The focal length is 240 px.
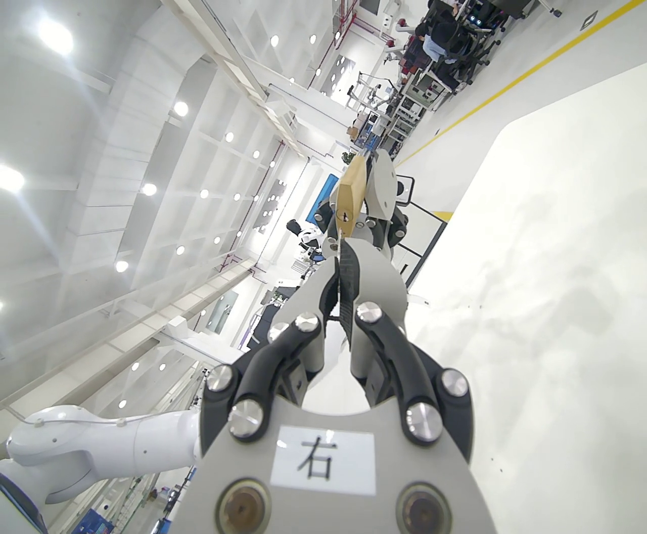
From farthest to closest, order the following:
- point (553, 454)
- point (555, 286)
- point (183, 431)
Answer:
point (183, 431)
point (555, 286)
point (553, 454)

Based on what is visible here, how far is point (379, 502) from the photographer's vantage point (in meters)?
0.050

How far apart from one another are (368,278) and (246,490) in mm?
80

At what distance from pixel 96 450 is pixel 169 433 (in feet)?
0.398

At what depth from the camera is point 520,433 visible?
0.650ft

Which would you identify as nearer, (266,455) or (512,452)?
(266,455)

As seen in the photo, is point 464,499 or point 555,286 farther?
point 555,286

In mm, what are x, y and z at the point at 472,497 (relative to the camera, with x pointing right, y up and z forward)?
(35, -58, 50)

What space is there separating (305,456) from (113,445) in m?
0.560

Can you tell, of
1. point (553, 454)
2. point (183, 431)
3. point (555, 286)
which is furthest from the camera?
point (183, 431)

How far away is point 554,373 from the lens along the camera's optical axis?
0.655ft

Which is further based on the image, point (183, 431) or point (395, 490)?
point (183, 431)

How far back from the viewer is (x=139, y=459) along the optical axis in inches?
15.03

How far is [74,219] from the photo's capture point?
3.219 meters

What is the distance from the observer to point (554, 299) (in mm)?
234

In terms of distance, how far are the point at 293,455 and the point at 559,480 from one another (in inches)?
9.34

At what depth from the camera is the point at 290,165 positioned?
277.58 inches

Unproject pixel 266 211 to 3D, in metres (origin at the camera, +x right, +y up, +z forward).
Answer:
(-1.649, 1.169, 7.069)

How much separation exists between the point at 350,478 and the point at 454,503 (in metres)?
0.024

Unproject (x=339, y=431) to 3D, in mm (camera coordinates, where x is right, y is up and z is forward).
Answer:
(5, -49, 63)

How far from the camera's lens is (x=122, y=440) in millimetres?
383

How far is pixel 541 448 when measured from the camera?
0.176 metres

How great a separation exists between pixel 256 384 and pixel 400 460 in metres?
0.045
